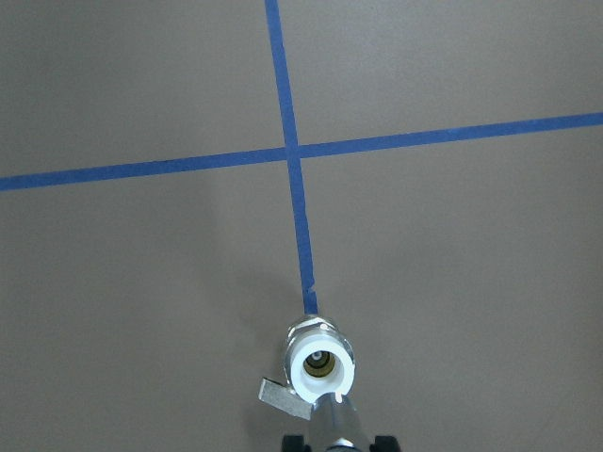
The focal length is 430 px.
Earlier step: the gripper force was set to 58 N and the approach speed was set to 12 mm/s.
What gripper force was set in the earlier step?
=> 58 N
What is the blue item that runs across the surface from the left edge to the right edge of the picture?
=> A blue line
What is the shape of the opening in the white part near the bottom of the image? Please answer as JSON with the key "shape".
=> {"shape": "circular"}
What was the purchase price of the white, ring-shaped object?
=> The photo cannot show this.
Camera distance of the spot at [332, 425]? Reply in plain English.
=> Around 0.166m.
